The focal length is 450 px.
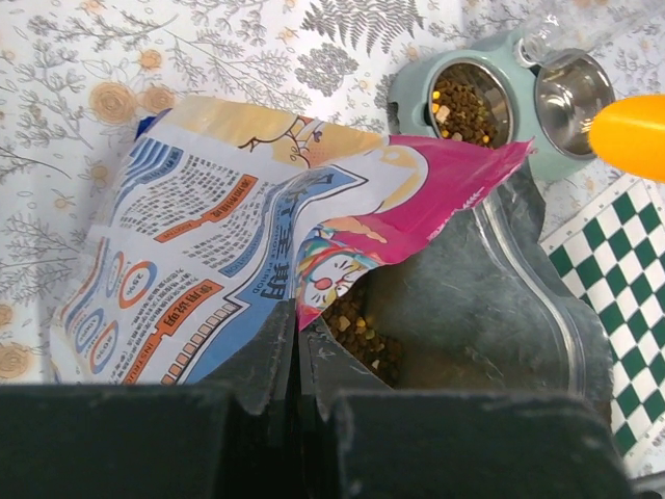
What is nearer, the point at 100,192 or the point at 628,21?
the point at 100,192

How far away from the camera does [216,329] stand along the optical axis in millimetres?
158

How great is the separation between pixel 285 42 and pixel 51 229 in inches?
11.63

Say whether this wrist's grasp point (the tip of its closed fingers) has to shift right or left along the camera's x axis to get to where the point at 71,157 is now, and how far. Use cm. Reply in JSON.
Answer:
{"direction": "left", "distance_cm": 22.0}

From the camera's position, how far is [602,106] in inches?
22.90

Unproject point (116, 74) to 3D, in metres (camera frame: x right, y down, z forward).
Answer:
(-0.199, -0.162, 0.399)

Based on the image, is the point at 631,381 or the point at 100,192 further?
the point at 631,381

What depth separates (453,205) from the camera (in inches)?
6.36

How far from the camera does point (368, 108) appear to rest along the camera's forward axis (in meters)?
0.50

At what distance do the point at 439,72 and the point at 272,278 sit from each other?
0.40 m

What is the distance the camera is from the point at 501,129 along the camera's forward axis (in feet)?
1.72

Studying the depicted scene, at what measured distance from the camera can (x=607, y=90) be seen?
576mm

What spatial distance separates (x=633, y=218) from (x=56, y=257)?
72.9cm

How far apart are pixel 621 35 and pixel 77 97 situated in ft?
2.41

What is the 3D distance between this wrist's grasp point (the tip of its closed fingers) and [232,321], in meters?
0.03

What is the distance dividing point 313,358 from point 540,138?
0.52 meters

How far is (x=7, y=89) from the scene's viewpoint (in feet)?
1.19

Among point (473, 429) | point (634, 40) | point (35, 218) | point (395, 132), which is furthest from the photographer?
point (634, 40)

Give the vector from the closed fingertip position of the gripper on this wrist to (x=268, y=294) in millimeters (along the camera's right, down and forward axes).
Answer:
(-10, -5, 6)

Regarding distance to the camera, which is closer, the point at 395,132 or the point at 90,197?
the point at 90,197

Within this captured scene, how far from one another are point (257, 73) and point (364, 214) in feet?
1.14

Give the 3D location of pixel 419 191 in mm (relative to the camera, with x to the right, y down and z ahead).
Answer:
(32, -22, 170)

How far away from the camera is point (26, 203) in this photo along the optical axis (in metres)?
0.36

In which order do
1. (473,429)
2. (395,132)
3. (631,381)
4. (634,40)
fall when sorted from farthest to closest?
(634,40)
(631,381)
(395,132)
(473,429)

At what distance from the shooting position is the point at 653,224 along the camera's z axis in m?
0.68

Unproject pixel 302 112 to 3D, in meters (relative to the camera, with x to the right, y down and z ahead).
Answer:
(-0.032, -0.144, 0.471)

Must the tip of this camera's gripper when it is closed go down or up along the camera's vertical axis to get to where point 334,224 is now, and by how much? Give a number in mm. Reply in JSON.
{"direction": "up", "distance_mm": 29}
